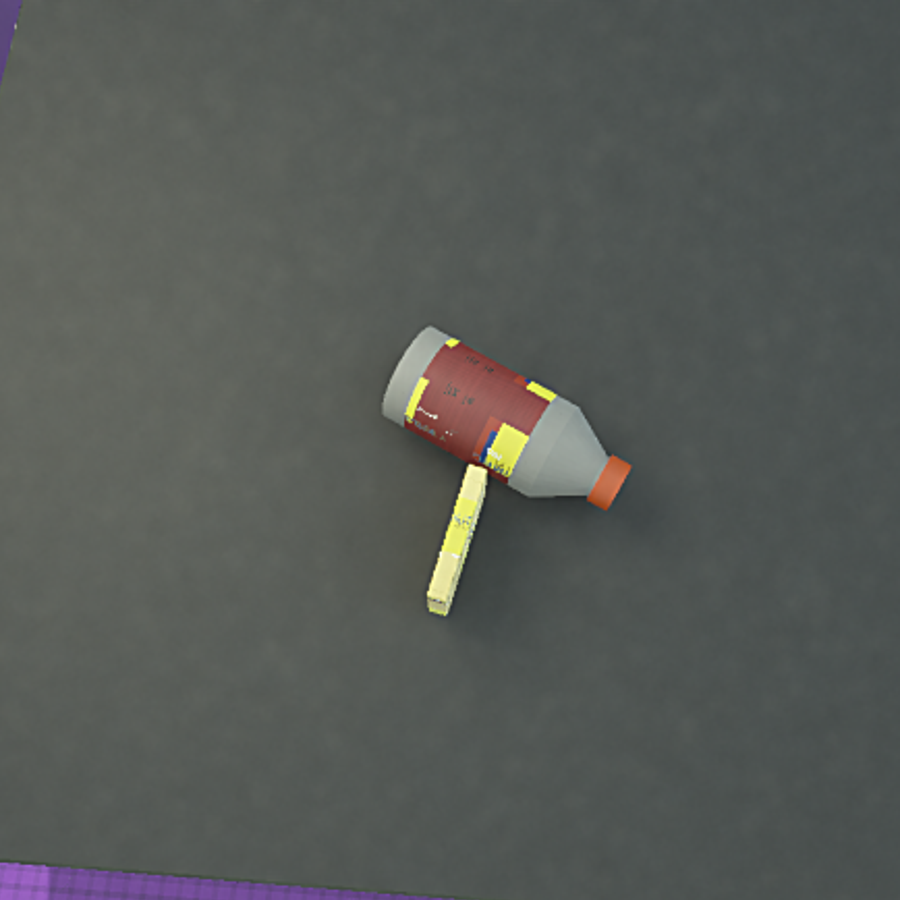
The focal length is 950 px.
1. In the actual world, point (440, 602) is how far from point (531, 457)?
~9.4 centimeters
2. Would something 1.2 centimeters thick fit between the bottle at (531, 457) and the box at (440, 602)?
No
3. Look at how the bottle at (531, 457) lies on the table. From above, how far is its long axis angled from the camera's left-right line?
~31°
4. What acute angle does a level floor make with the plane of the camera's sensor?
~18°
